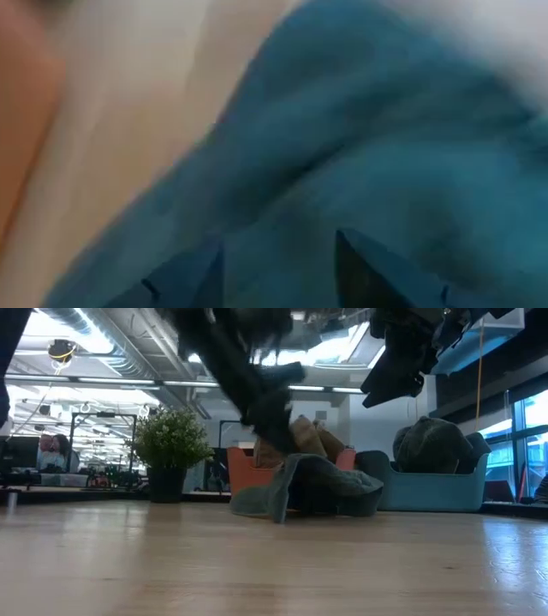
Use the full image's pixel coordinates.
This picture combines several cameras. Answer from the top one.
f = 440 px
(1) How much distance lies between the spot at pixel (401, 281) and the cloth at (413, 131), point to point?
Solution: That's roughly 3.0 in.
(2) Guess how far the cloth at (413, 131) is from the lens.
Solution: Roughly 5.7 in.
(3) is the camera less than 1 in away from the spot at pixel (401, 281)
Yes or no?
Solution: No
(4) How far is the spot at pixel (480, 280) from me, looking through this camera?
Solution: The depth is 4.6 in.
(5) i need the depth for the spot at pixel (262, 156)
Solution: 5.6 in or so.
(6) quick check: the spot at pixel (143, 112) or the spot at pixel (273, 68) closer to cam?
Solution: The spot at pixel (273, 68) is closest.
